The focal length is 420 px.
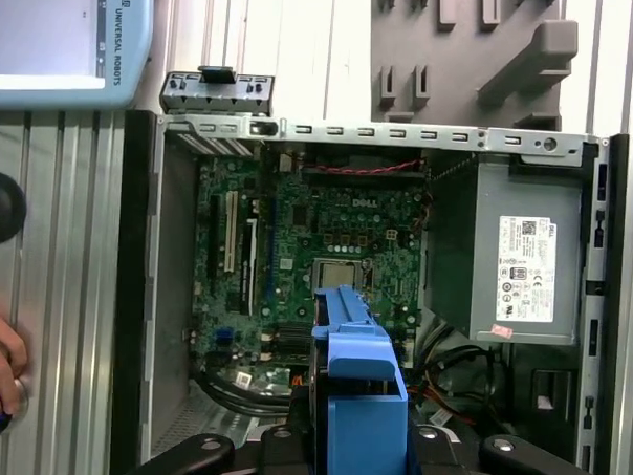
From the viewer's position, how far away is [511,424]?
0.424 meters

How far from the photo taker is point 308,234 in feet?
1.469

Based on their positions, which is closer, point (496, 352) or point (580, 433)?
point (580, 433)

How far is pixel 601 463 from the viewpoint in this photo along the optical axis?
0.292 m

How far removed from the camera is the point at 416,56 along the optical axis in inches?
17.85

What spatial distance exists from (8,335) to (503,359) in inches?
21.62

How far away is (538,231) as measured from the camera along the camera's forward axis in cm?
30.2

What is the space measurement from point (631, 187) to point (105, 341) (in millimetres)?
622

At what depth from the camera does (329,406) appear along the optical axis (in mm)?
110

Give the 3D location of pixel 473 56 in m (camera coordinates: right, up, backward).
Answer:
(0.173, 0.200, -0.451)

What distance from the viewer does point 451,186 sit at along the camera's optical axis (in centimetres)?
37.3

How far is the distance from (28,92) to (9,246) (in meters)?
0.174

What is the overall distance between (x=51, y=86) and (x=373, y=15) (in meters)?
0.355

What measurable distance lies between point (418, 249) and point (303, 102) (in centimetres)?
20.7

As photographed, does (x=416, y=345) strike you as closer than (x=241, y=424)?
No

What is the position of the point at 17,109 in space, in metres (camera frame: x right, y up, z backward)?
(-0.324, 0.139, -0.450)

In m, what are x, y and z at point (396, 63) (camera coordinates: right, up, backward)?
(0.088, 0.192, -0.454)

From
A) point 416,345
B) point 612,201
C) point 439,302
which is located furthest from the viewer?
point 416,345

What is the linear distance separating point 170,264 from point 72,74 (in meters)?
0.240

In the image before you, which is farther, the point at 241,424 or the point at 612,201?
the point at 241,424

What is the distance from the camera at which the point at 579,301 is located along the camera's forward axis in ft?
0.986

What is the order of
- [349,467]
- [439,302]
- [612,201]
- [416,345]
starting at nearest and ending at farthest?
[349,467], [612,201], [439,302], [416,345]

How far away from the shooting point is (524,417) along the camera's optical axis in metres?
0.411
